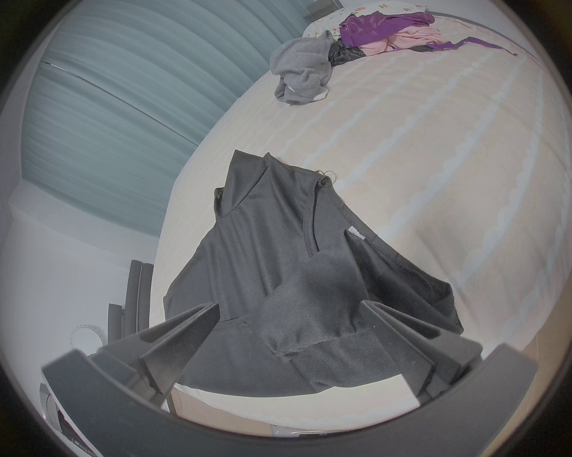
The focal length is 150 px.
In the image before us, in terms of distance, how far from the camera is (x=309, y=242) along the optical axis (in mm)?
173

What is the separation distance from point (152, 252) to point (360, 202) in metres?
2.969

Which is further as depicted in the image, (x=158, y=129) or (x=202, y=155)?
(x=158, y=129)

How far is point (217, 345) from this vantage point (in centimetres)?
21.1

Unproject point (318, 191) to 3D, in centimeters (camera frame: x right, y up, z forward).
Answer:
(4.1, 4.7, 18.9)

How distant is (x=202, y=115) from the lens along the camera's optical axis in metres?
1.087

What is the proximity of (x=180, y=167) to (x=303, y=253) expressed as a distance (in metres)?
1.838

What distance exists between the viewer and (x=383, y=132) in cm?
16.2

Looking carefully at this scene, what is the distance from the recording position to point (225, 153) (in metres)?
0.484

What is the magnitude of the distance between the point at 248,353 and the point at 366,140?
12.89 inches

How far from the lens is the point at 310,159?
0.224 meters

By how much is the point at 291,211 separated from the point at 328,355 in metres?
0.165

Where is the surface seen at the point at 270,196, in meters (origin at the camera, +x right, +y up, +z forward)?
(-0.023, 0.050, 0.238)

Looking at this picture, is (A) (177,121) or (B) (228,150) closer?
(B) (228,150)

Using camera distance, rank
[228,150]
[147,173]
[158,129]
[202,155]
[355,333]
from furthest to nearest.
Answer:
[147,173] → [158,129] → [202,155] → [228,150] → [355,333]

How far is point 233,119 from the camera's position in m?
0.642

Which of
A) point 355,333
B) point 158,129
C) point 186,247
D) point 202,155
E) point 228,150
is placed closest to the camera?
point 355,333

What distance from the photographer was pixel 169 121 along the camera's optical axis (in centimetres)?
101.2

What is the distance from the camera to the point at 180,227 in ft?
1.807

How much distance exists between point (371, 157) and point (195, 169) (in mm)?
853

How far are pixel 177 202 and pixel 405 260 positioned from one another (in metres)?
0.981

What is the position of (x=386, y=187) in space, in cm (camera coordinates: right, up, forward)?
(10.8, 4.4, 14.5)

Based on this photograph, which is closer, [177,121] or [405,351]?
[405,351]
